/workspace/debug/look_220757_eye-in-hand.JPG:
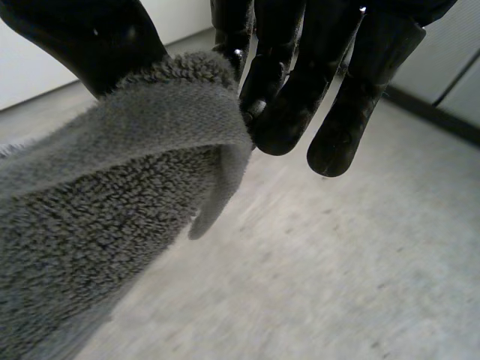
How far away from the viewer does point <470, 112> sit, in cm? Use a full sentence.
Measured from the camera, point <470, 112> is 107.5 centimetres away.
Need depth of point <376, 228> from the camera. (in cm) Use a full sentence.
Seen from the camera, point <376, 228> lies at a depth of 76.2 centimetres.
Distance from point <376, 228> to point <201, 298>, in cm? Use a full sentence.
The Euclidean distance from point <201, 298> to point <376, 228> measures 48.0 centimetres.
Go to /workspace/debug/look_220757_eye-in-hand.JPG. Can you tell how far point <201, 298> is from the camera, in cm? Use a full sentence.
The camera sees point <201, 298> at a depth of 56.9 centimetres.
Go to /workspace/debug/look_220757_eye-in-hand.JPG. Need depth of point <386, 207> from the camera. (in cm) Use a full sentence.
From the lens, point <386, 207> is about 81.4 centimetres away.
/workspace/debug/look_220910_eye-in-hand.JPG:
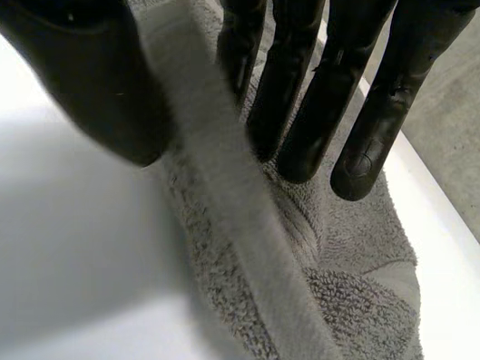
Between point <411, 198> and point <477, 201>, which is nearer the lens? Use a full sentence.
Looking at point <477, 201> and point <411, 198>, the camera sits closer to point <411, 198>.
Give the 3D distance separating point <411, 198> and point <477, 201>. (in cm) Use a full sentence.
The straight-line distance between point <411, 198> and point <477, 201> is 17.4 centimetres.
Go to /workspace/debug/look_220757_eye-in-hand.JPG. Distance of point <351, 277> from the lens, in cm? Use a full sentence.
In camera coordinates, point <351, 277> has a depth of 66.0 centimetres.
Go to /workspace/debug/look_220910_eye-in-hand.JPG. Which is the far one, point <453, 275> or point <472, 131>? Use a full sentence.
Looking at point <453, 275> and point <472, 131>, the one further back is point <472, 131>.
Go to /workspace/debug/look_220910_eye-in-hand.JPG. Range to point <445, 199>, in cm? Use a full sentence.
Point <445, 199> has a depth from the camera of 59.9 centimetres.
